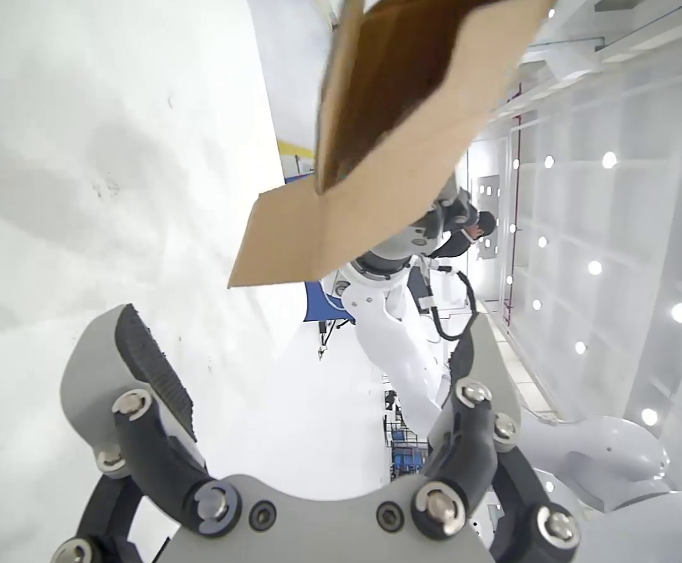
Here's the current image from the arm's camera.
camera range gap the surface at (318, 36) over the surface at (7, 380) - 411.1 cm
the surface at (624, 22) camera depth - 440.3 cm
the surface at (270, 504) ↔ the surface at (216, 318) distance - 31.0 cm
